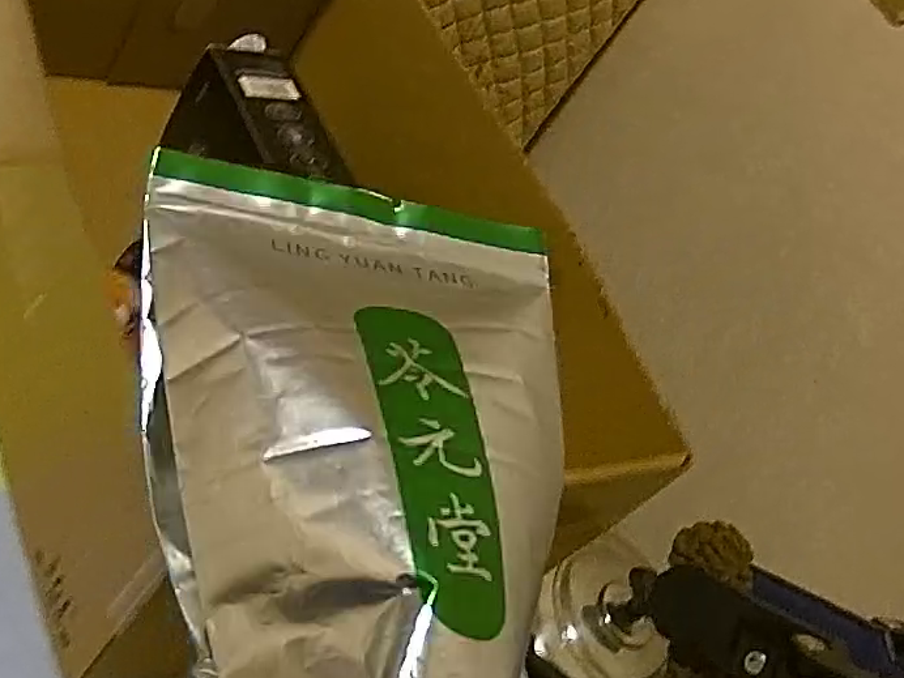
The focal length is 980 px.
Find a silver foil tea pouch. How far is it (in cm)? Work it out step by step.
Location: (348, 357)
Opposite edges: (167, 560), (545, 560)
Size in the image = 545 - 167 = 378 px
Real size ≈ 5.5 cm
Depth = focal length × real size / size in the image = 980 × 5.5 / 378 = 14.3 cm
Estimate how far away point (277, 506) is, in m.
0.136
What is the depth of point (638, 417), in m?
0.377
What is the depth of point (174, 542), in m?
0.138
